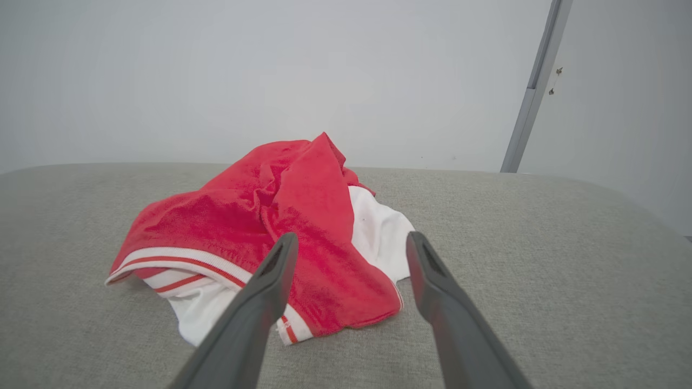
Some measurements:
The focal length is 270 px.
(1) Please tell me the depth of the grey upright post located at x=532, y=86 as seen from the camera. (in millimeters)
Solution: About 497 millimeters.
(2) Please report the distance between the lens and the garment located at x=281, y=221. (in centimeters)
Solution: Around 19.3 centimeters.
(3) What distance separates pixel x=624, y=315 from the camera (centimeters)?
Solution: The depth is 18.2 centimeters.
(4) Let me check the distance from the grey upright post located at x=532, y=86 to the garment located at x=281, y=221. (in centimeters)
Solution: About 55.3 centimeters.
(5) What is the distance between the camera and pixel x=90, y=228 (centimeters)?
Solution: Close to 27.9 centimeters.
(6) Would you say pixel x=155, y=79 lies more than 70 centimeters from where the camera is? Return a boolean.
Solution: False
